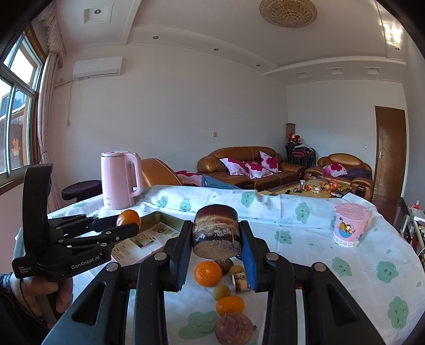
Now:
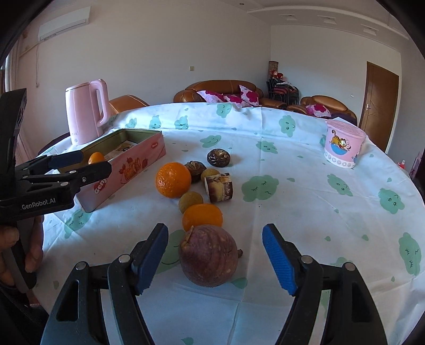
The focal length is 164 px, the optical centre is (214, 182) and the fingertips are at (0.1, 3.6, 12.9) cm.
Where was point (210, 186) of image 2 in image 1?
[236, 282]
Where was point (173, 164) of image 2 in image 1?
[209, 264]
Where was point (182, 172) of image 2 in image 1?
[216, 270]
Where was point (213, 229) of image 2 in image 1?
[239, 316]
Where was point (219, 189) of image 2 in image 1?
[243, 284]
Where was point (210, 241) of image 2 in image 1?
[237, 324]
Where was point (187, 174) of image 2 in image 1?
[219, 271]
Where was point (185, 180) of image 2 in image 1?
[218, 276]
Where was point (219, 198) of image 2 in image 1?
[242, 289]
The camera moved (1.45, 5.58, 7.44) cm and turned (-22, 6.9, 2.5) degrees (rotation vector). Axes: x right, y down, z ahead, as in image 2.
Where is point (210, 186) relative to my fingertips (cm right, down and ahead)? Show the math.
Same point in image 1: (236, 282)
Lens distortion: too large to triangulate
Depth by eye ≈ 18.3 cm
Right of the camera = (x - centre x) * depth / focal length = (210 - 214) * 18.3 / 164 = -0.4 cm
Down from the camera = (y - centre y) * depth / focal length = (186 - 182) * 18.3 / 164 = 0.4 cm
Offset = (right, down, depth) - fingertips = (-0.4, 0.4, 18.3) - (0.1, 3.6, 12.9) = (-0.5, -3.2, 5.4) cm
Is that point where the fingertips would close? no
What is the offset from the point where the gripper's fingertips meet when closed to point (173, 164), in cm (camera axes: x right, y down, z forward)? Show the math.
Same point in image 1: (209, 264)
Lens distortion: too large to triangulate
Depth by eye ≈ 20.0 cm
Right of the camera = (x - centre x) * depth / focal length = (173 - 214) * 20.0 / 164 = -5.0 cm
Down from the camera = (y - centre y) * depth / focal length = (164 - 182) * 20.0 / 164 = -2.2 cm
Offset = (right, down, depth) - fingertips = (-5.0, -2.2, 20.0) - (0.1, 3.6, 12.9) = (-5.1, -5.8, 7.1) cm
Is that point where the fingertips would close? no
